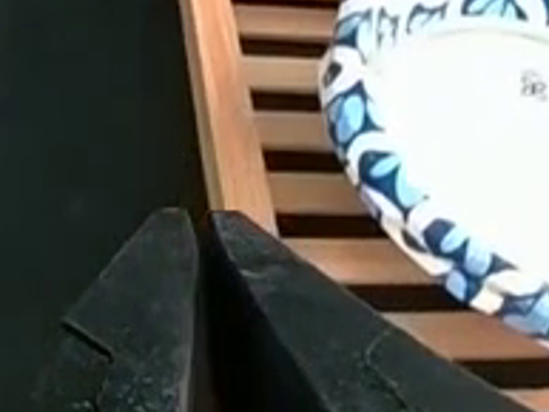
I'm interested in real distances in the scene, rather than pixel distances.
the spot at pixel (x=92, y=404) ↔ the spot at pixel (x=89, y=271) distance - 239 mm
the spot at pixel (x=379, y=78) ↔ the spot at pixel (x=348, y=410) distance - 283 mm
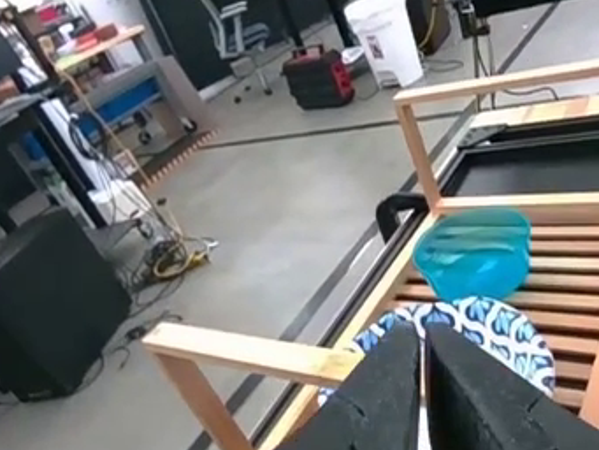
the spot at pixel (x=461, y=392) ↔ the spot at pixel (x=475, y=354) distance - 14 mm
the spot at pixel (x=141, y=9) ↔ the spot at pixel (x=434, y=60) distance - 2736 mm
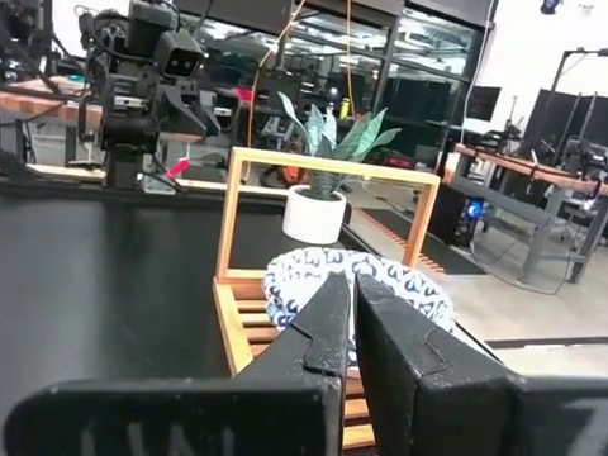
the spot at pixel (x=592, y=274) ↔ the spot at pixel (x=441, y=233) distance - 1525 mm
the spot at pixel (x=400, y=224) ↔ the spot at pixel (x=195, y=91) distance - 4127 mm
